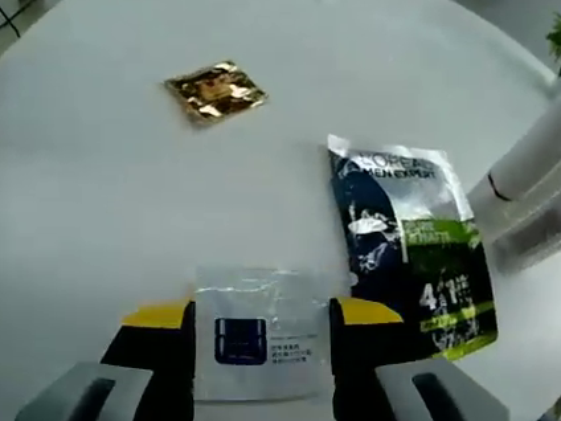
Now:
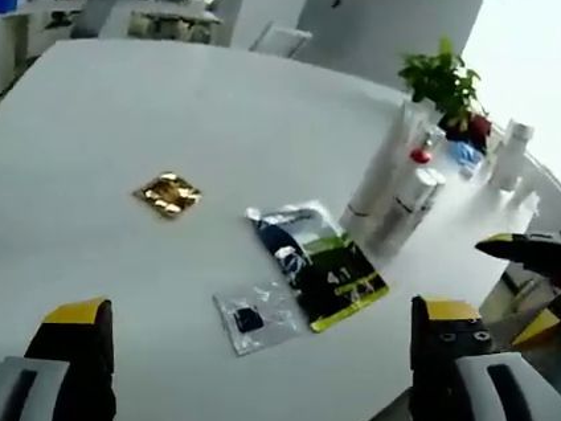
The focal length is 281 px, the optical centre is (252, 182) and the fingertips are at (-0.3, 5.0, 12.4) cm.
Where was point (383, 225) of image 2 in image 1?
[528, 227]
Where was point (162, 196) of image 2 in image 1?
[201, 92]
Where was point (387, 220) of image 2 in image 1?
[538, 221]
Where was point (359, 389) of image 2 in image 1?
out of view
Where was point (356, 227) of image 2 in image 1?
[489, 214]
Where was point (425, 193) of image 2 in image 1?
out of view
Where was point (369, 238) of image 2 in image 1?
[502, 242]
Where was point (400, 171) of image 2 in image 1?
out of view
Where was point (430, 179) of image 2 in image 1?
out of view
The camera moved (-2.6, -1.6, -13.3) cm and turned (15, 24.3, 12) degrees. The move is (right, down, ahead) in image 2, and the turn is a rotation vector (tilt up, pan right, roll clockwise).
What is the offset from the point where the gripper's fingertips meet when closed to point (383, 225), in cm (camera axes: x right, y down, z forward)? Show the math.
Match in image 1: (528, 227)
Lens distortion: too large to triangulate
Estimated depth ~ 31.0 cm
Right of the camera ~ 15.7 cm
Down from the camera ~ 5.2 cm
From the fingertips = (right, down, depth) - fingertips = (15.7, 5.2, 31.0) - (-0.3, 5.0, 12.4) = (16.0, 0.2, 18.6) cm
Between the fingers? no
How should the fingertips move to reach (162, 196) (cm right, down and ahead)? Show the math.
Match in image 1: (201, 92)
Lens distortion: small
Without the rotation = (201, 92) rotated by (-15, -24.3, -12) degrees = (51, 187)
Parallax in x = 51 - 162 = -111 px
Pixels from centre = 51 - 252 = -201 px
Depth = (focal length * move right - pixels from centre * move ahead) / parallax = (281 * (-2.6) - (-201) * (-13.3)) / (-111) = (-730.6 - 2673.3) / (-111) = -3403.9 / (-111) = 30.7 cm
Right of the camera ~ -10.2 cm
Down from the camera ~ 1.6 cm
From the fingertips = (right, down, depth) - fingertips = (-10.2, 1.6, 30.7) - (-0.3, 5.0, 12.4) = (-9.9, -3.4, 18.3) cm
Between the fingers? no
